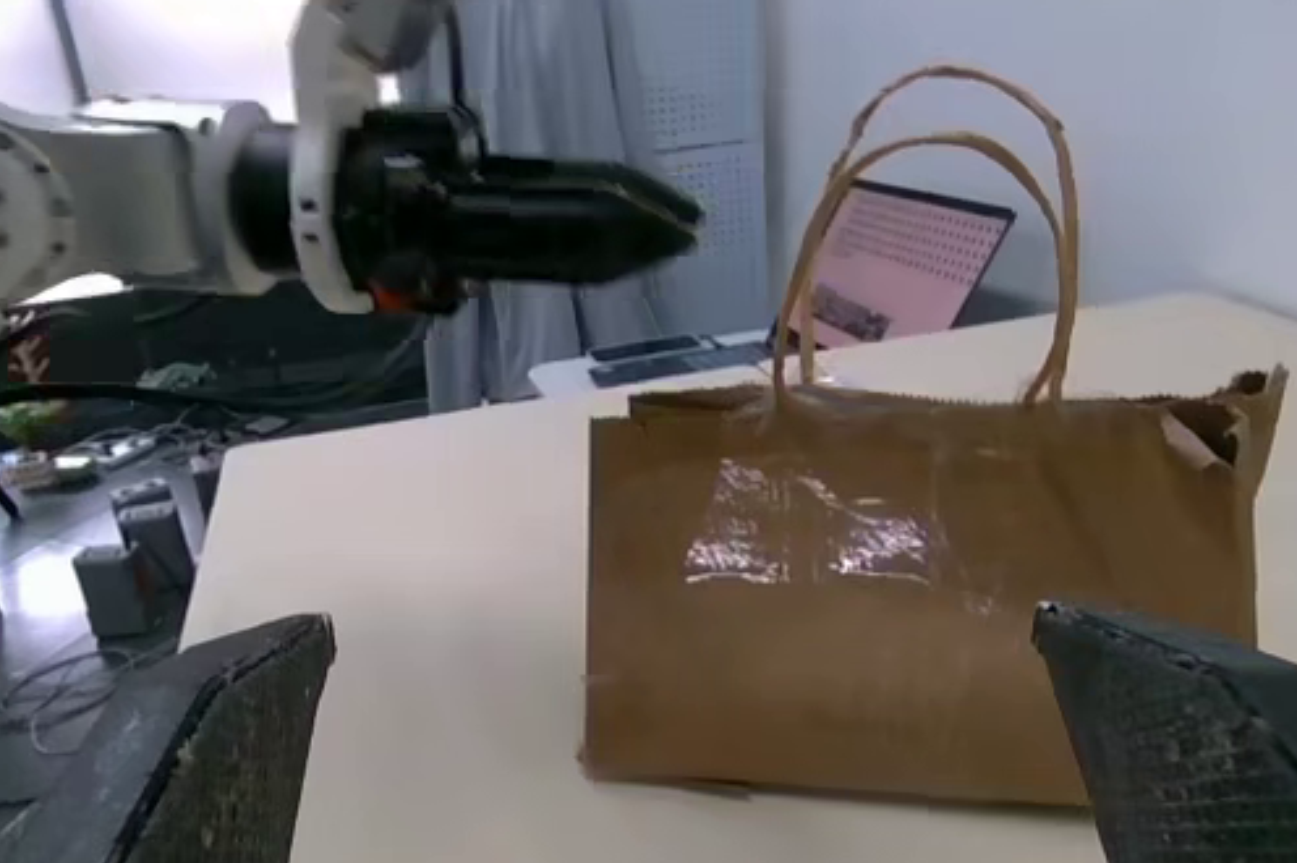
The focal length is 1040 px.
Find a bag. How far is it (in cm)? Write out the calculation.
Location: (822, 563)
Opposite edges: (632, 412), (1266, 452)
Size in the image = sqrt((1266 - 632)**2 + (452 - 412)**2) = 635 px
Real size ~ 18.9 cm
Distance = focal length * real size / size in the image = 1040 * 18.9 / 635 = 31.0 cm
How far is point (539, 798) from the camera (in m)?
0.357
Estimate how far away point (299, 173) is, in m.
0.328
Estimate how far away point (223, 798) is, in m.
0.074
